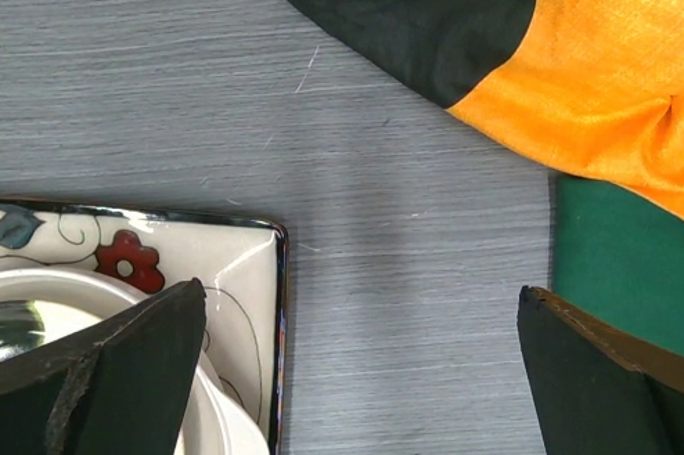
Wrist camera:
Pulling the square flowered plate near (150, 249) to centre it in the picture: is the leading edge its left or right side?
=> right
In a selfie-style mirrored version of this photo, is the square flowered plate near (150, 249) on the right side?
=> yes
